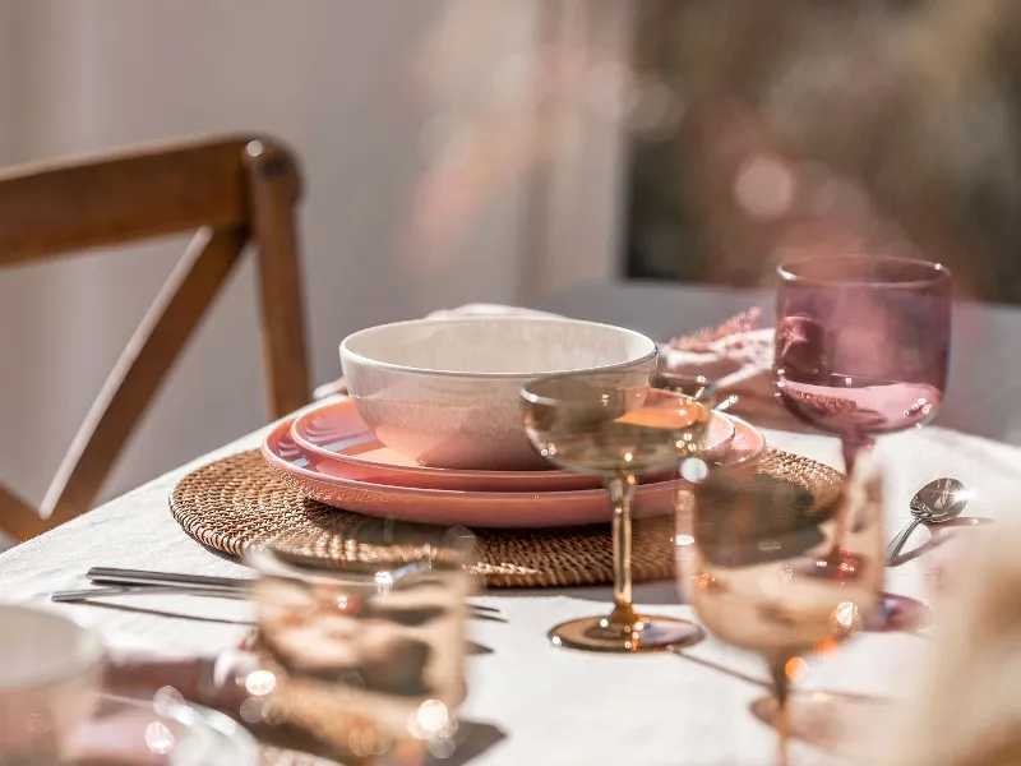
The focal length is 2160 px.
The pink ceramic bowl located at x=471, y=381 — depth in cm?
120.5 cm

How long is the stacked plate located at x=462, y=495 from one end to the other in cm?
26.6 cm

Let me know the length of the woven rattan placemat located at x=369, y=541. I need it in cm.
35.8 cm

